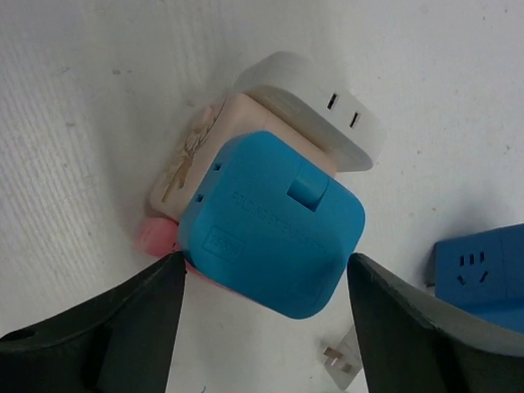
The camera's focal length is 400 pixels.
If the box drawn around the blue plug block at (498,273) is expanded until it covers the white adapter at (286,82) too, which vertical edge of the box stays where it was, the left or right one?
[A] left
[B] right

[B] right

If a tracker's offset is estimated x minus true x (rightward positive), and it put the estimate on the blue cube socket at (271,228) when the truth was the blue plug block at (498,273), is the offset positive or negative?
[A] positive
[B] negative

[B] negative

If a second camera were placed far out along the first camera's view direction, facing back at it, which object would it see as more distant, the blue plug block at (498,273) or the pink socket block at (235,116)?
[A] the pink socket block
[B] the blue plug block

[A] the pink socket block

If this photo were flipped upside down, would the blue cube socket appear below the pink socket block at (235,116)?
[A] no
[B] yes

[A] no

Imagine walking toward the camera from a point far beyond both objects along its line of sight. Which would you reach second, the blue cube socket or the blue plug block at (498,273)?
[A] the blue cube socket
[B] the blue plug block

[A] the blue cube socket

